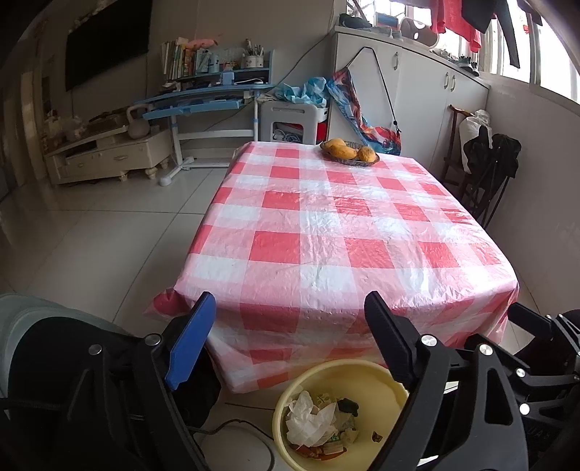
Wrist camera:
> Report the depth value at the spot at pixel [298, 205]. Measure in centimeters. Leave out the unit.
33.6
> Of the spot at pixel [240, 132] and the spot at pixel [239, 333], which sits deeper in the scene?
spot at pixel [240, 132]
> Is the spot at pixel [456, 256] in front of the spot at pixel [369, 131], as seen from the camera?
yes
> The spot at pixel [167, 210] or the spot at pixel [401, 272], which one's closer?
spot at pixel [401, 272]
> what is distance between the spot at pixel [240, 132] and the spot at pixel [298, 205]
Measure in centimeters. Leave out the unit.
120.8
